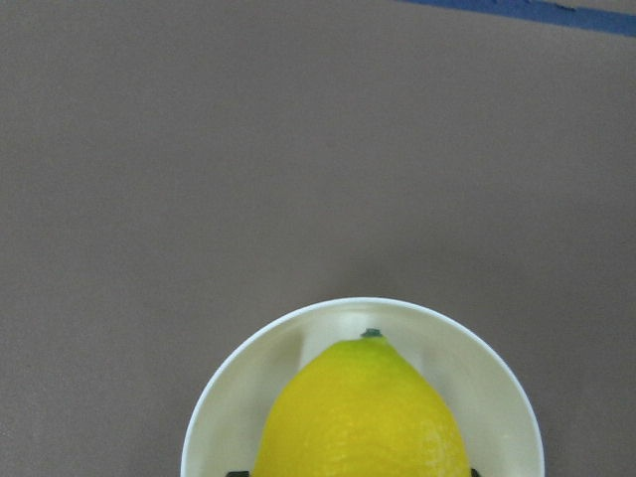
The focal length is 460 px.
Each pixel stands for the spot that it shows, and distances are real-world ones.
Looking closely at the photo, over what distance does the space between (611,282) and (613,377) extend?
0.135 ft

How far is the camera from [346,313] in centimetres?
18.1

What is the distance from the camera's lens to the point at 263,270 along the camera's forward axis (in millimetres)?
198

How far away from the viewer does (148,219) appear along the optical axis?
19.8cm

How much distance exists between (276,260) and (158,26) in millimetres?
113

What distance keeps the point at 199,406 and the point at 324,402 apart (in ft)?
0.156

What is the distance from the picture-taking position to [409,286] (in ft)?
0.654

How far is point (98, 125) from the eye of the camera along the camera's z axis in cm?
19.8

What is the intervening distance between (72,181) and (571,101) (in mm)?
220

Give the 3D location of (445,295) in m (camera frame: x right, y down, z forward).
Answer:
(0.055, 0.024, 0.200)

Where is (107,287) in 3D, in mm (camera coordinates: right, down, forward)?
(-90, 20, 197)

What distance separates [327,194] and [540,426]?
5.37 inches

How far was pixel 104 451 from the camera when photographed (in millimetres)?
196

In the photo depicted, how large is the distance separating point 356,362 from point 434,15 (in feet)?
0.500

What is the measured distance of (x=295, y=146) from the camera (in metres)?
0.199

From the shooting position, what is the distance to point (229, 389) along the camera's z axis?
17.4 centimetres

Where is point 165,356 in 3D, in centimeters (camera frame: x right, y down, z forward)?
(-6.5, 4.9, 19.7)

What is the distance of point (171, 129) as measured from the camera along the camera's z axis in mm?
198
